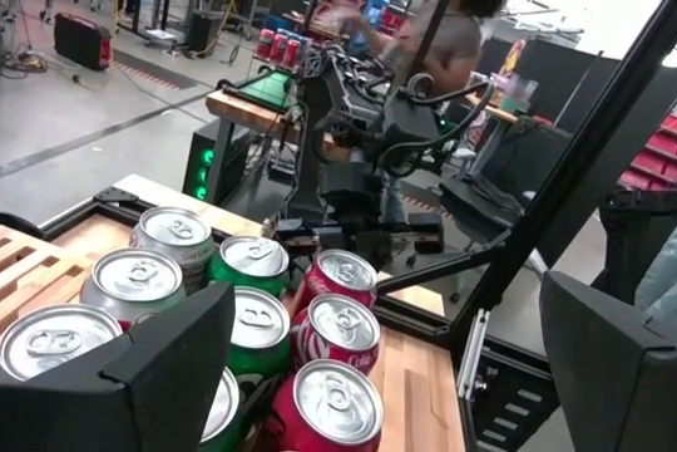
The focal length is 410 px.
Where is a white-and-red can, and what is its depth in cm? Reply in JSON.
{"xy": [340, 274], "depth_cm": 34.1}
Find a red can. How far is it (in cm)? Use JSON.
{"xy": [326, 418], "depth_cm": 21.7}
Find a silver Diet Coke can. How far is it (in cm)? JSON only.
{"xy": [171, 231], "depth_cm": 30.8}
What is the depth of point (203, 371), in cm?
8.5
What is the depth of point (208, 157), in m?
2.279
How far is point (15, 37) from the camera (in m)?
3.825
